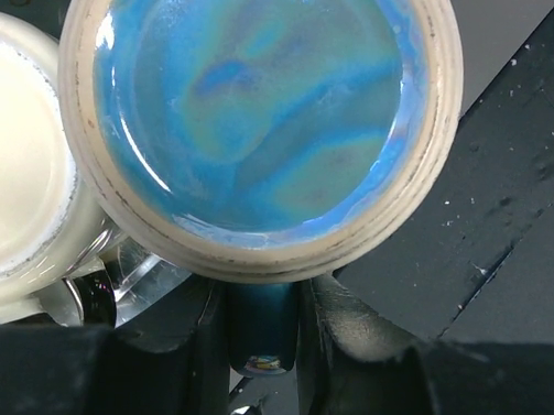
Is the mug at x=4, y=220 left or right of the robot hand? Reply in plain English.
Confirmed: left.
